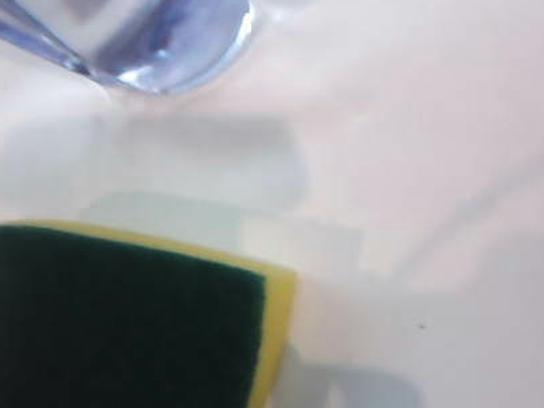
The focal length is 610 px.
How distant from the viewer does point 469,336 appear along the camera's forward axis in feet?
0.457

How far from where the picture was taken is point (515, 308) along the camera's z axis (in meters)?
0.137

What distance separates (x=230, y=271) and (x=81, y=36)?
0.057m

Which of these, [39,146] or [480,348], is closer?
[480,348]

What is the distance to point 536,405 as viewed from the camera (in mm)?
135

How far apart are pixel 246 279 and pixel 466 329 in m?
0.053

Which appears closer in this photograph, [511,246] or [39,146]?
[511,246]

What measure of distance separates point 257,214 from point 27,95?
7.9 centimetres

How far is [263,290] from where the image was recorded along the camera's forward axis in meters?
0.125

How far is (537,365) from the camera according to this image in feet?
0.444

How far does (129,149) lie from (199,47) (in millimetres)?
37

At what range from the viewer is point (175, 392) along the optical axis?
0.425 feet

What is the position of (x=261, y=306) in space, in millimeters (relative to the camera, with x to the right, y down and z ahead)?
(-2, 21, 124)

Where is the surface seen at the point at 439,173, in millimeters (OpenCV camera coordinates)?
(39, -7, 143)

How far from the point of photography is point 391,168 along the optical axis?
0.478ft

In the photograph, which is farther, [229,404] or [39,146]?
[39,146]

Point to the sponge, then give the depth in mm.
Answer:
(121, 371), 133 mm

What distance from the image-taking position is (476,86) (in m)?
0.141
